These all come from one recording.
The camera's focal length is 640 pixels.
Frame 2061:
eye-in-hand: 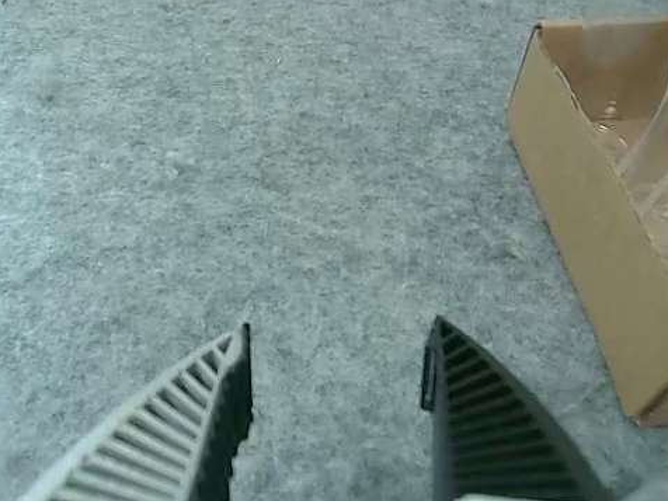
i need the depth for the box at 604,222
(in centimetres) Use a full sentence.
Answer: The picture puts the box at 604,222 at a depth of 22.2 cm.
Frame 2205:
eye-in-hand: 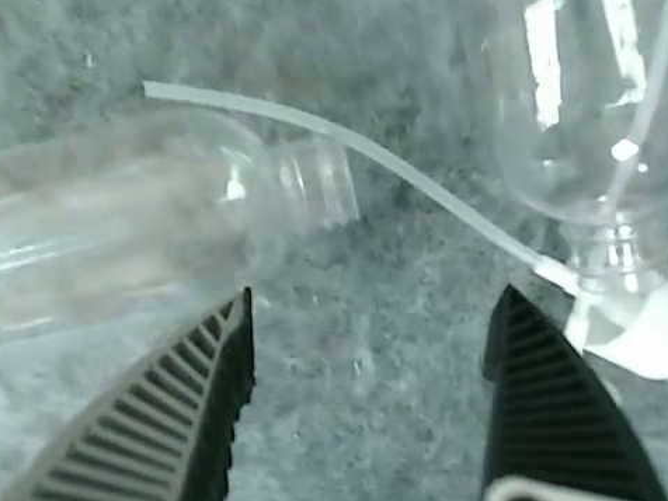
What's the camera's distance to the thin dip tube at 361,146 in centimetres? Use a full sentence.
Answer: The camera's distance to the thin dip tube at 361,146 comes out to 12.8 cm.
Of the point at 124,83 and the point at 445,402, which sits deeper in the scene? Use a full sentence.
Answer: Comparing how far the point at 124,83 and the point at 445,402 are from the camera, the farther is the point at 445,402.
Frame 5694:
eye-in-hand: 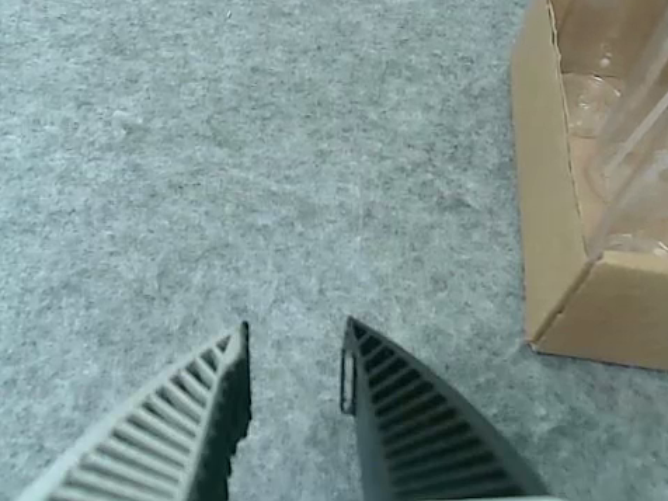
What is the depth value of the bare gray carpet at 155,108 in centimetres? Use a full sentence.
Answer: By my estimate, the bare gray carpet at 155,108 is 25.4 cm from the camera.
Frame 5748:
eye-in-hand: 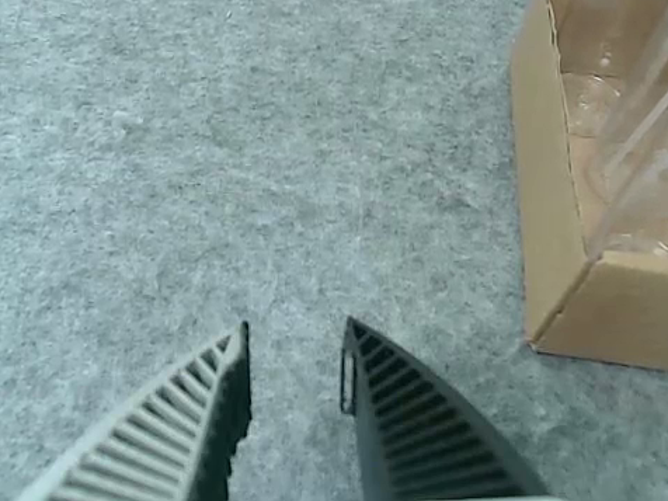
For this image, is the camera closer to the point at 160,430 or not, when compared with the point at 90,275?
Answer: Yep
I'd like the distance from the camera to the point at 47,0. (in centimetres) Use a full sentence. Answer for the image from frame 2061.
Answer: Relative to the camera, the point at 47,0 sits at a depth of 34.1 cm.
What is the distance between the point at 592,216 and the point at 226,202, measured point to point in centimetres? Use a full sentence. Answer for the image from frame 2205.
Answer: The actual distance between the point at 592,216 and the point at 226,202 is close to 7.5 cm.
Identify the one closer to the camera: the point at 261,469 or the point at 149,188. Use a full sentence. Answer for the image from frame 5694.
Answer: Of the point at 261,469 and the point at 149,188, the camera is closer to the point at 261,469.
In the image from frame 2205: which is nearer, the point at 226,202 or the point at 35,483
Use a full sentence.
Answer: When the point at 226,202 and the point at 35,483 are compared by distance to the camera, the closer is the point at 35,483.
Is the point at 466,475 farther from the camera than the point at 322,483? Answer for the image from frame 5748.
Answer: Nope
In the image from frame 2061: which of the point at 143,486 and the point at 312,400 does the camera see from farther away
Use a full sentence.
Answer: Of the point at 143,486 and the point at 312,400, the more distant from the viewpoint is the point at 312,400.
